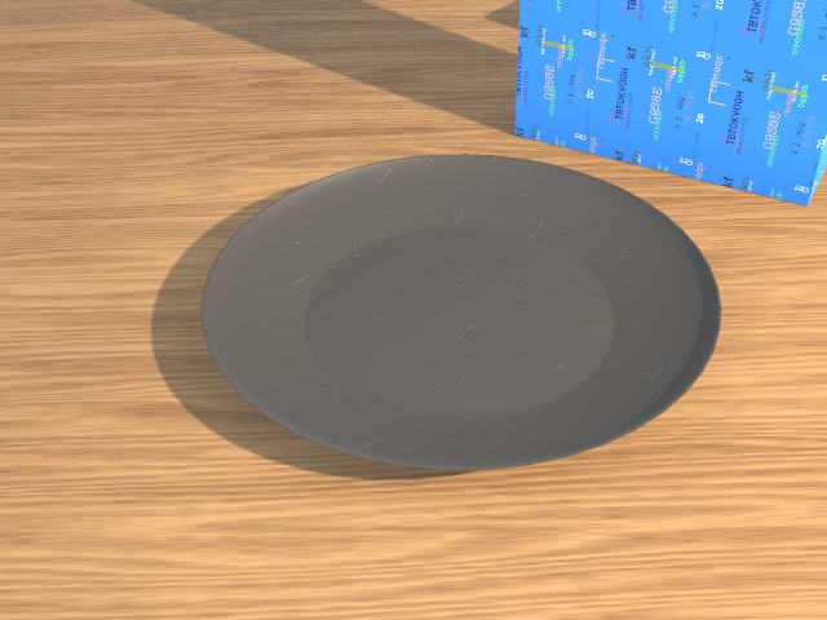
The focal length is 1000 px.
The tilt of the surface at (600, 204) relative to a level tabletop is 24°.
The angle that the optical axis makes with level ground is 38°.
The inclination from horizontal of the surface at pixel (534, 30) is 90°.
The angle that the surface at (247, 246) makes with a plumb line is 61°.
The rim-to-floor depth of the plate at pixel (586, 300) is 2.0 cm.
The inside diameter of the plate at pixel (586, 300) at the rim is 25.3 cm.
